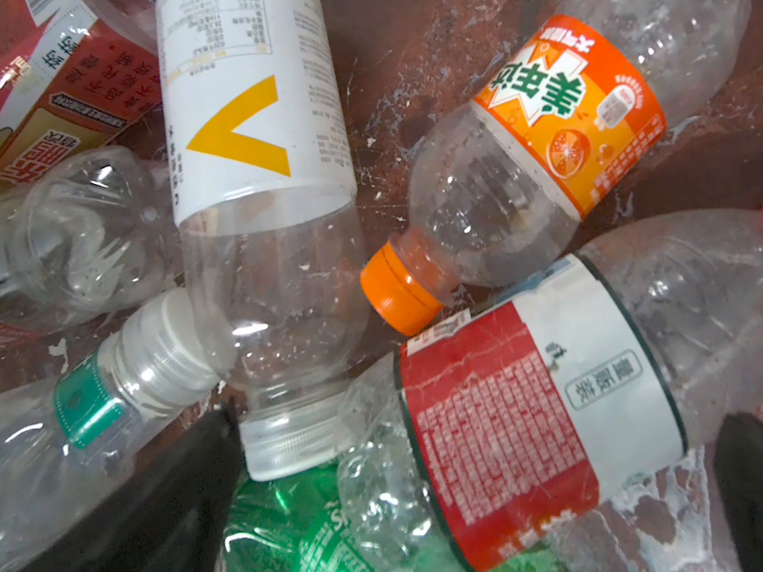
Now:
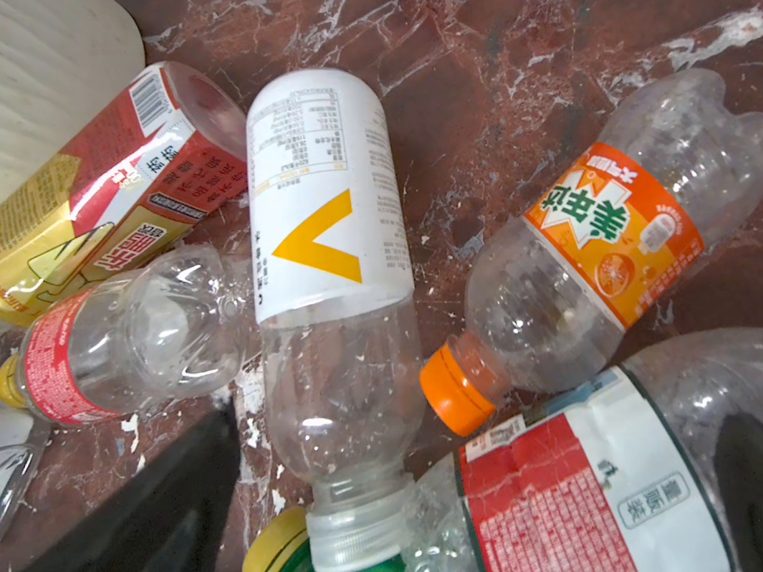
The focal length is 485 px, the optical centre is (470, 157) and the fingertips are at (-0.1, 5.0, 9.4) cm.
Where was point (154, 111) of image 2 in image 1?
out of view
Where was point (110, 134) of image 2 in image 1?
out of view
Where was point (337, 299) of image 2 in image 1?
[264, 194]
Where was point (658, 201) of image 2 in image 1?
[616, 71]
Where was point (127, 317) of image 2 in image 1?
[27, 225]
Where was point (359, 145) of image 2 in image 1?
[285, 28]
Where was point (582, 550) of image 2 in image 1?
[526, 433]
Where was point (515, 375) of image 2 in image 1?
[464, 270]
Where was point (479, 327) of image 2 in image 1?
[424, 221]
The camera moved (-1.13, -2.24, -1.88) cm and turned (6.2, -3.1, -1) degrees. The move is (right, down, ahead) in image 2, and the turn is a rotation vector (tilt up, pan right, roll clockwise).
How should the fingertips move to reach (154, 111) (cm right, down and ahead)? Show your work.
Match in image 1: out of view, so can't triangulate
Depth by eye ≈ 23.9 cm
Right of the camera ≈ -15.6 cm
Down from the camera ≈ -2.1 cm
From the fingertips = (right, down, depth) − fingertips = (-15.6, -2.1, 23.9) − (-0.1, 5.0, 9.4) = (-15.5, -7.1, 14.5) cm
Between the fingers? no
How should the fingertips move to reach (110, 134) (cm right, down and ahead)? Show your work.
Match in image 1: out of view, so can't triangulate
Depth by eye ≈ 24.2 cm
Right of the camera = (x − centre x) × depth / focal length = (110 − 470) × 24.2 / 485 = -18.0 cm
Down from the camera = (y − centre y) × depth / focal length = (134 − 157) × 24.2 / 485 = -1.1 cm
From the fingertips = (right, down, depth) − fingertips = (-18.0, -1.1, 24.2) − (-0.1, 5.0, 9.4) = (-17.9, -6.1, 14.8) cm
Between the fingers? no
